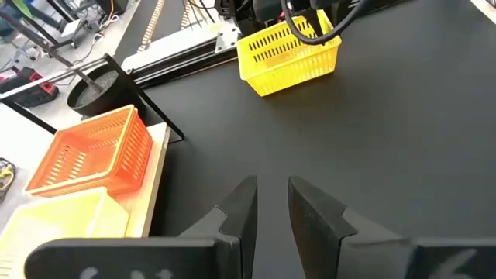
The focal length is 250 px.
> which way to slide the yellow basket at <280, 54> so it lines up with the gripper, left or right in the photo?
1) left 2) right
1) left
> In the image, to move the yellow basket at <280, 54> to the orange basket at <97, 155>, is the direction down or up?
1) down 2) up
1) down
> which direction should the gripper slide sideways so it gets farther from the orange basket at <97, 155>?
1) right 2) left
1) right
